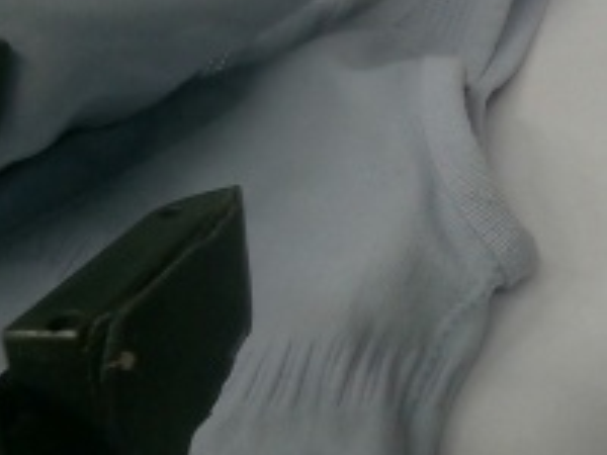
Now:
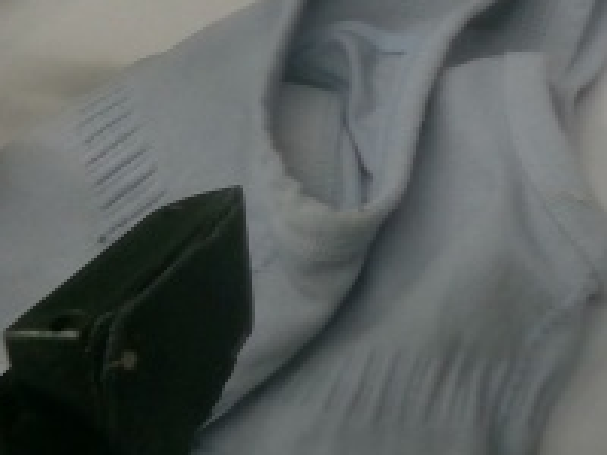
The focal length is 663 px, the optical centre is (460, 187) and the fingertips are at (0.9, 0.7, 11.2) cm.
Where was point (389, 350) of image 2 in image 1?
[306, 339]
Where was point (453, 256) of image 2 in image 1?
[362, 251]
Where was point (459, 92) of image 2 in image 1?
[372, 95]
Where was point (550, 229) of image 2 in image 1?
[460, 226]
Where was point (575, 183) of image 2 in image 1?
[485, 183]
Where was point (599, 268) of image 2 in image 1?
[505, 262]
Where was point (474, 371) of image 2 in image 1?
[384, 359]
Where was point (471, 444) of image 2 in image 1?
[380, 426]
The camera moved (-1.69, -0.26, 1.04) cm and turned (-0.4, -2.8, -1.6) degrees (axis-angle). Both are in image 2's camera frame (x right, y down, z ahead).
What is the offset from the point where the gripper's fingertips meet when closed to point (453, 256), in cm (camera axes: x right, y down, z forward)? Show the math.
In image 1: (362, 251)
Lens distortion: small
With the camera's turn undone = (362, 251) rotated by (0.4, 2.8, 1.6) degrees = (393, 244)
Disparity in x = 393 − 453 = -60 px
Pixels from centre = 393 − 460 = -67 px
Depth = (focal length × move right − pixels from centre × move ahead) ÷ disparity = (663 × (-1.69) − (-67) × 1.04) ÷ (-60) = (-1120.47 − (-69.68)) ÷ (-60) = -1050.79 ÷ (-60) = 17.5 cm
Right of the camera = (x − centre x) × depth ÷ focal length = (453 − 460) × 17.5 ÷ 663 = -0.2 cm
Down from the camera = (y − centre y) × depth ÷ focal length = (256 − 187) × 17.5 ÷ 663 = 1.8 cm
Offset = (right, down, depth) − fingertips = (-0.2, 1.8, 17.5) − (0.9, 0.7, 11.2) = (-1.1, 1.1, 6.3) cm
Would closing now pinch that exact spot? no
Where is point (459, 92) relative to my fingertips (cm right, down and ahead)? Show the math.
In image 1: (372, 95)
Lens distortion: small
With the camera's turn undone = (372, 95) rotated by (0.4, 2.8, 1.6) degrees = (407, 89)
Disparity in x = 407 − 459 = -52 px
Pixels from centre = 407 − 460 = -53 px
Depth = (focal length × move right − pixels from centre × move ahead) ÷ disparity = (663 × (-1.69) − (-53) × 1.04) ÷ (-52) = (-1120.47 − (-55.12)) ÷ (-52) = -1065.35 ÷ (-52) = 20.5 cm
Right of the camera = (x − centre x) × depth ÷ focal length = (459 − 460) × 20.5 ÷ 663 = 0.0 cm
Down from the camera = (y − centre y) × depth ÷ focal length = (92 − 187) × 20.5 ÷ 663 = -2.9 cm
Offset = (right, down, depth) − fingertips = (0.0, -2.9, 20.5) − (0.9, 0.7, 11.2) = (-0.9, -3.6, 9.3) cm
Would closing now pinch that exact spot? no
